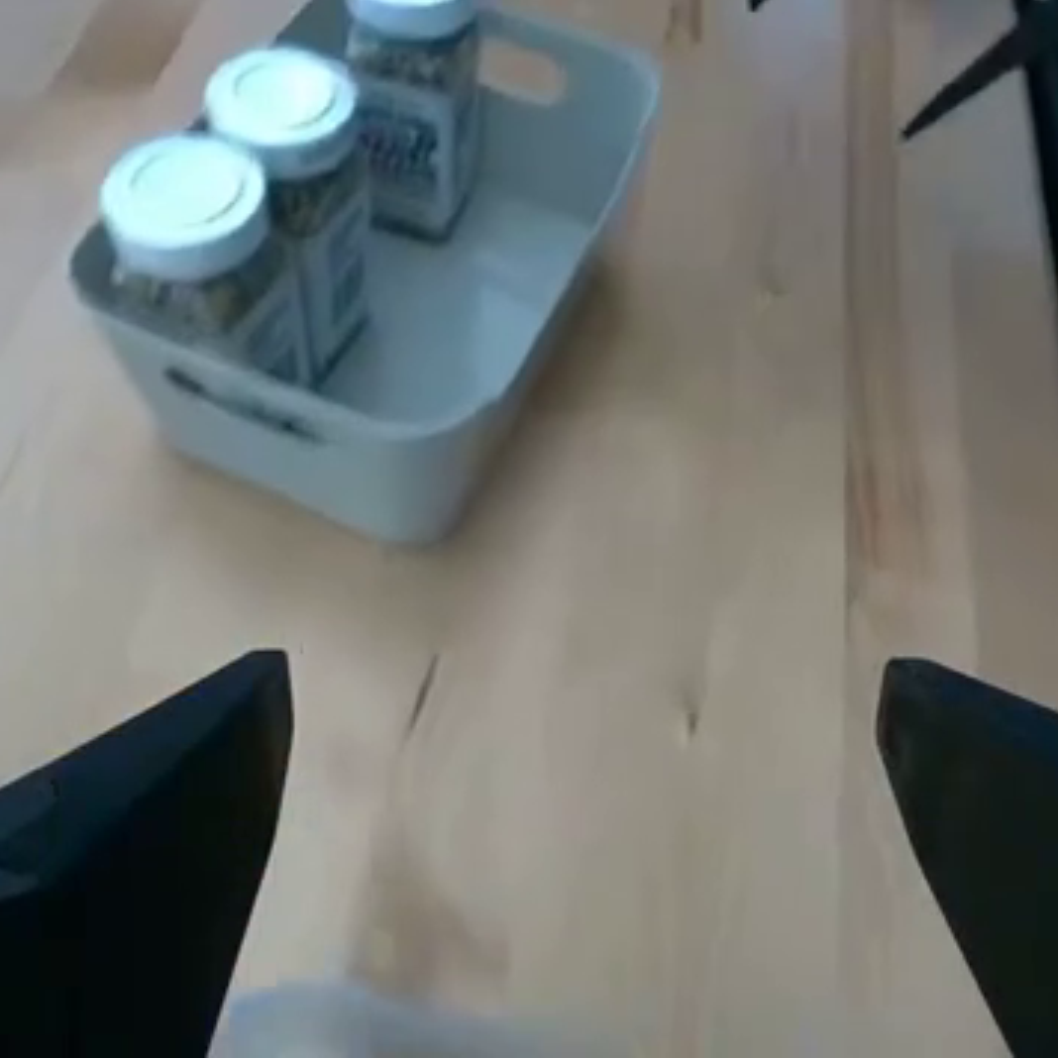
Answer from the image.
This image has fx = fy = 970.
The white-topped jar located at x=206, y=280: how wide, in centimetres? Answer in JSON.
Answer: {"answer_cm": 4.9}
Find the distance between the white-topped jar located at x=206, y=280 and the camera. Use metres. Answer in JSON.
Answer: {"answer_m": 0.271}
